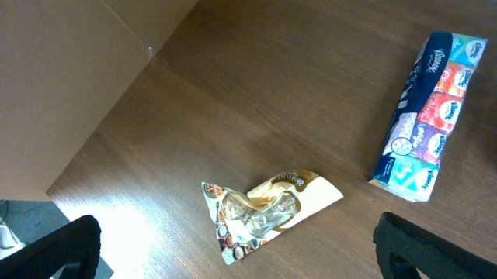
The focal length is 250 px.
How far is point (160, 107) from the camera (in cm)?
54.3
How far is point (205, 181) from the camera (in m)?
0.472
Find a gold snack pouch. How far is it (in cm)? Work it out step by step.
Pixel: (252, 216)
Edge pixels: (215, 223), (335, 187)
Size in the image = sqrt((335 - 215)^2 + (223 - 187)^2) = 125 px
Real size ≈ 19.7 cm
Distance from the camera = focal length * real size / size in the image = 250 * 19.7 / 125 = 39.4 cm
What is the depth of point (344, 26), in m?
0.502
